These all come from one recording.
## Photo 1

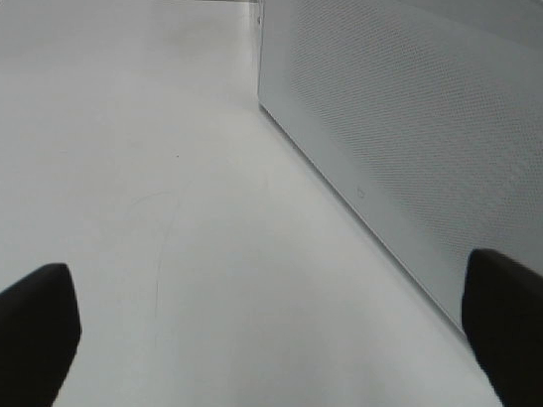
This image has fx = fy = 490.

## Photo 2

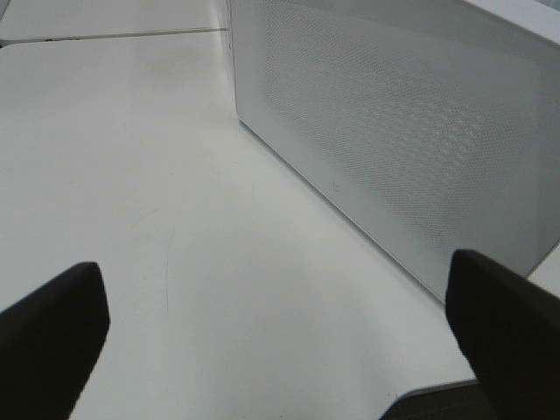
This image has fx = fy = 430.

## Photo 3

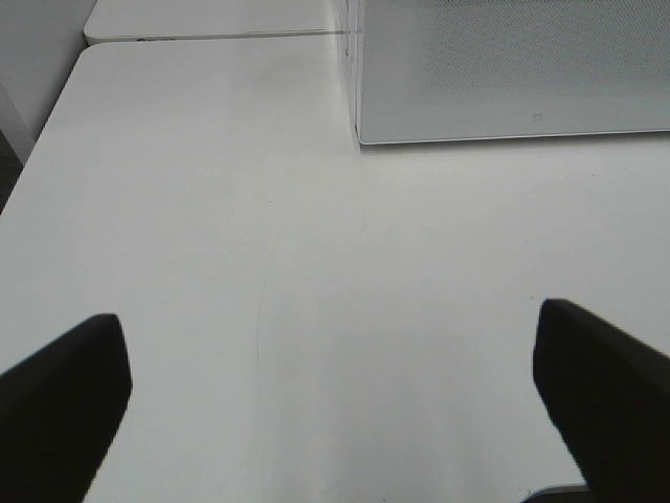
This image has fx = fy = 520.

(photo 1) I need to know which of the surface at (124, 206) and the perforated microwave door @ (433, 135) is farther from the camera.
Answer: The surface at (124, 206), I'd say.
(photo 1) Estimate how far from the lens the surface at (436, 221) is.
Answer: Roughly 0.362 m.
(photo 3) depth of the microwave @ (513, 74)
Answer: Somewhere near 0.431 m.
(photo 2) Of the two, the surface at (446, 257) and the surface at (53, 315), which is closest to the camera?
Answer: The surface at (53, 315), by the look of it.
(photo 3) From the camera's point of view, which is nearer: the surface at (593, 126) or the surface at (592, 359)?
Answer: That would be the surface at (592, 359).
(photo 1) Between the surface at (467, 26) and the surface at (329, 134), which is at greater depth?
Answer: The surface at (329, 134) is the farther one.
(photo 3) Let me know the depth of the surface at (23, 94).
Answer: It's about 0.534 m away.
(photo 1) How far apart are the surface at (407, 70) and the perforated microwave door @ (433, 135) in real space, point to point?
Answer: Around 0.047 m, point to point.
